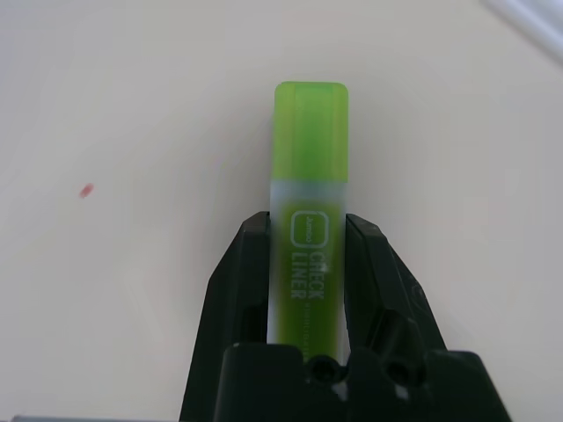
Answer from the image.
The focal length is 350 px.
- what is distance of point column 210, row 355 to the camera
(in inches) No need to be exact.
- Close to 3 in.
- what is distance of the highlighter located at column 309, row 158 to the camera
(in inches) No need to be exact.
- Close to 4 in.
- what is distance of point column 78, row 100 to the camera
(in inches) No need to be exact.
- Close to 7 in.
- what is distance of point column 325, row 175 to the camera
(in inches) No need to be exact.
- Close to 4 in.
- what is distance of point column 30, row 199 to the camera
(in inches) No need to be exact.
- Close to 6 in.
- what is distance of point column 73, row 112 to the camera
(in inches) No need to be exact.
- Close to 7 in.
